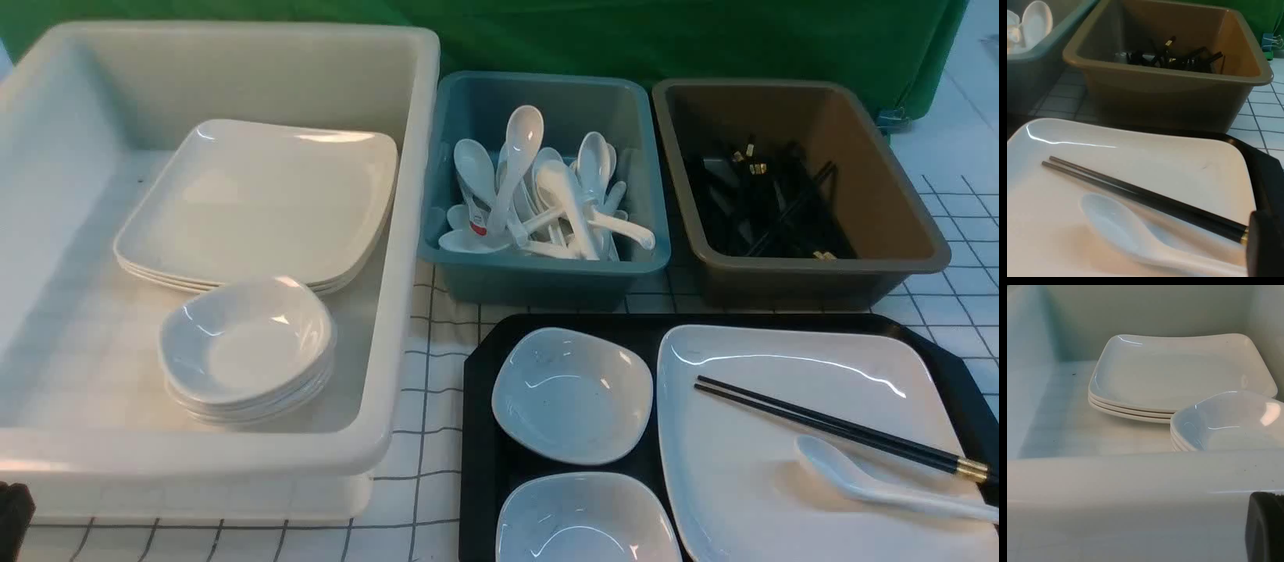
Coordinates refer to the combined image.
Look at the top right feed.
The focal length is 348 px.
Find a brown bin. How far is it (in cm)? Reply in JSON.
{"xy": [1169, 96], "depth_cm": 38.5}
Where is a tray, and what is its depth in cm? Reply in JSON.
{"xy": [1269, 173], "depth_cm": 33.3}
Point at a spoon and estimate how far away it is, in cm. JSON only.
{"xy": [1123, 227], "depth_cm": 28.9}
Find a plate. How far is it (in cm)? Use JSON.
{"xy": [1173, 162], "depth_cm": 36.2}
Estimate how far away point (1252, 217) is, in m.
0.104
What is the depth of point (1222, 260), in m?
0.271
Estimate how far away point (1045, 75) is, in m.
0.441
